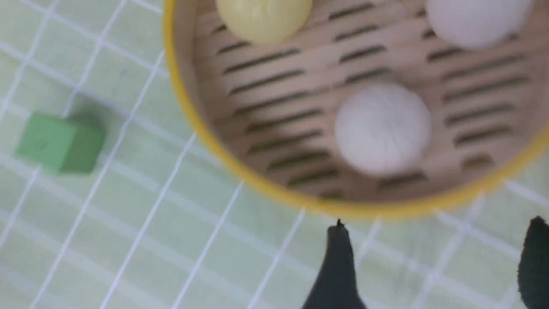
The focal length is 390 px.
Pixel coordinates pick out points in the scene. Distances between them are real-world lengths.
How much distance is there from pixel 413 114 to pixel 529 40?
7.6cm

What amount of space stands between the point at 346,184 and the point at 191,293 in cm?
13.6

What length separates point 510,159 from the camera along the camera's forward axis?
0.684 feet

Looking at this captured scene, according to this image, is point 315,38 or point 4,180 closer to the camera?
point 315,38

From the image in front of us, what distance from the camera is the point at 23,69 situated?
0.293m

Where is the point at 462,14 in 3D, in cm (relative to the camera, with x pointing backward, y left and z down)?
(-19.4, -8.9, -7.3)

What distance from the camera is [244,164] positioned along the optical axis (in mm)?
232

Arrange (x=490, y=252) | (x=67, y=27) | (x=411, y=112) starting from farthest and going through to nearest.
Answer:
(x=67, y=27), (x=490, y=252), (x=411, y=112)

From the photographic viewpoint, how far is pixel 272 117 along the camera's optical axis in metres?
0.238

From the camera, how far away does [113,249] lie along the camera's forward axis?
28.3 centimetres

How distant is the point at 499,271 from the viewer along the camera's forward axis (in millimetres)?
246

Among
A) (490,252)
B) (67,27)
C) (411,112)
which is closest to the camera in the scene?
(411,112)

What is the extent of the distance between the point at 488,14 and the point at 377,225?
137 mm

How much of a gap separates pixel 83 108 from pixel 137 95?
0.042 meters

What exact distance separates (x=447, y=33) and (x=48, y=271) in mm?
313

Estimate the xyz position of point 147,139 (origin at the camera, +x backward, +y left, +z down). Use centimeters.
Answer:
(-27.9, 9.6, -1.6)

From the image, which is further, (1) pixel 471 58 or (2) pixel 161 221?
(2) pixel 161 221

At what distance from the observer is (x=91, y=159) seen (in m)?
0.277

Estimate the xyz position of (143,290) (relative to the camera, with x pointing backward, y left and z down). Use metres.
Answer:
(-0.279, 0.100, 0.092)

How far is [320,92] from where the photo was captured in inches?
9.23

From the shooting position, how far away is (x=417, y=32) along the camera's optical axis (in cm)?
22.5

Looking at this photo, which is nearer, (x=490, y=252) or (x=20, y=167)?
(x=490, y=252)

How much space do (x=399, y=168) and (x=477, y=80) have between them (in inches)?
2.61
